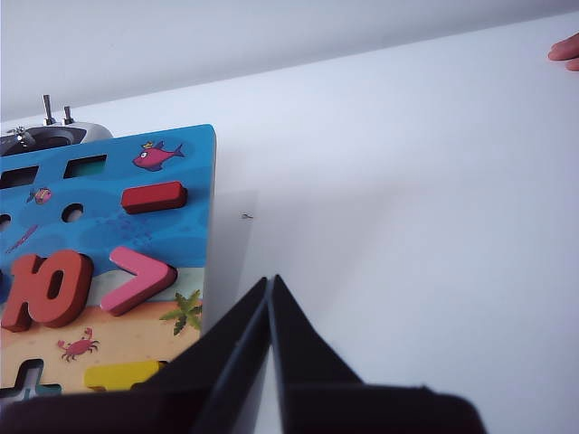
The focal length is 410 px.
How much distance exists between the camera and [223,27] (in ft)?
1.66

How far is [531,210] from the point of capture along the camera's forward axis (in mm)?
247

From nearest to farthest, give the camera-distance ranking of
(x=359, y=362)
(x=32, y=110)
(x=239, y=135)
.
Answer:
(x=359, y=362) → (x=239, y=135) → (x=32, y=110)

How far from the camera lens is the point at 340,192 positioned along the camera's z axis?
0.29 m

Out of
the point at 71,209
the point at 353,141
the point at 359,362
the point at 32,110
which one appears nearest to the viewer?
the point at 359,362

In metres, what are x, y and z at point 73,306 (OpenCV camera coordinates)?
(-0.103, 0.042, 0.193)

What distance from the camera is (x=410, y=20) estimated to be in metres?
0.50

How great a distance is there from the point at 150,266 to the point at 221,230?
85mm

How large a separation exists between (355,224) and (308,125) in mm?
150

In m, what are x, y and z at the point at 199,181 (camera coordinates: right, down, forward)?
(-0.053, -0.019, 0.227)

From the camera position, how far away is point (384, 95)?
40.1cm

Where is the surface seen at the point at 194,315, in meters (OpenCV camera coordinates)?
(-0.046, 0.046, 0.189)

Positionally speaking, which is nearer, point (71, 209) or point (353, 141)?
point (71, 209)

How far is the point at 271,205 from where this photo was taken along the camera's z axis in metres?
0.29

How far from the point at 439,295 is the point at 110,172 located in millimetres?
195

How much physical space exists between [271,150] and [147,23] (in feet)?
0.91

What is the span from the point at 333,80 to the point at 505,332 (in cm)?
33.8

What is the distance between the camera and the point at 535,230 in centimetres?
23.4

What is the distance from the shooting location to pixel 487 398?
0.548ft

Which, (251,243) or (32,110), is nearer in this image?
(251,243)

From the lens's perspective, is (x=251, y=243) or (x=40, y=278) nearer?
(x=40, y=278)

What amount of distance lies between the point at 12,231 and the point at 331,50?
420mm

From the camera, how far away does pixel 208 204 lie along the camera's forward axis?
21.9 cm
